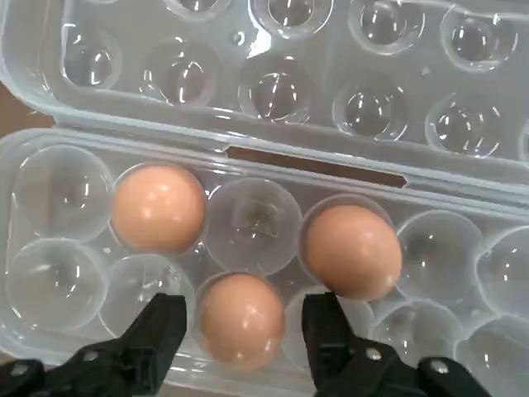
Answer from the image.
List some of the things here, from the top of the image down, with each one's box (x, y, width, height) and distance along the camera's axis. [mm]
1. clear plastic egg carton: [1, 0, 528, 193]; 160 mm
2. clear plastic egg carton: [0, 129, 529, 268]; 173 mm
3. brown egg: [112, 165, 94, 87]; 136 mm
4. brown egg: [303, 205, 99, 94]; 140 mm
5. brown egg: [200, 274, 85, 97]; 142 mm

